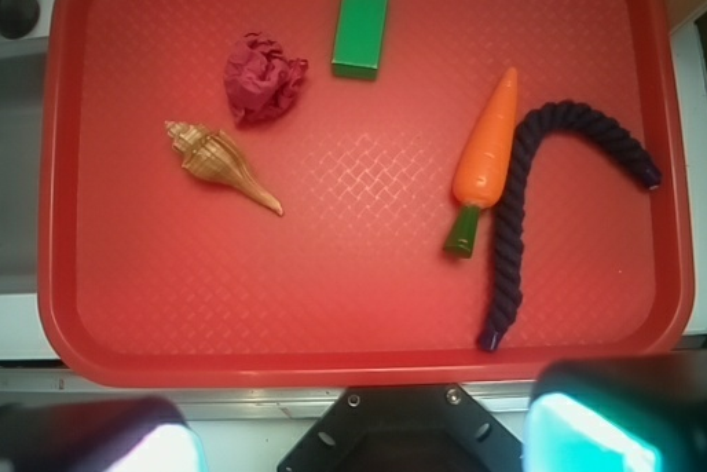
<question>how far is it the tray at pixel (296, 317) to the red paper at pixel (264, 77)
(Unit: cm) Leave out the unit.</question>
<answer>14.3</answer>
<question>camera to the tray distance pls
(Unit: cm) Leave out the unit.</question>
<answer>27.9</answer>
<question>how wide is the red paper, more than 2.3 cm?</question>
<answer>Yes.</answer>
